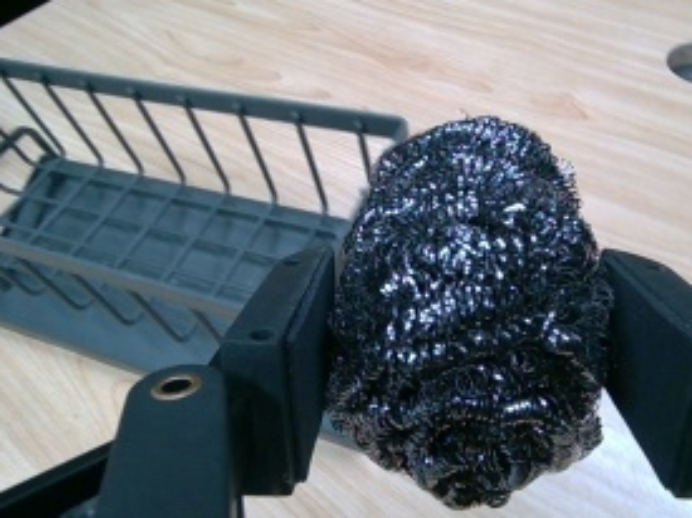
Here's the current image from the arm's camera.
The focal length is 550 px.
What gripper opening do I need for the dark steel-wool scouring ball (millimetres)? A rough figure will do.
=> 42 mm
How far away does the dark steel-wool scouring ball sit from the point where this was shot (millimetres)? A rough figure will do.
=> 75 mm
So how long's the dark steel-wool scouring ball (millimetres)? A rough figure will do.
=> 62 mm
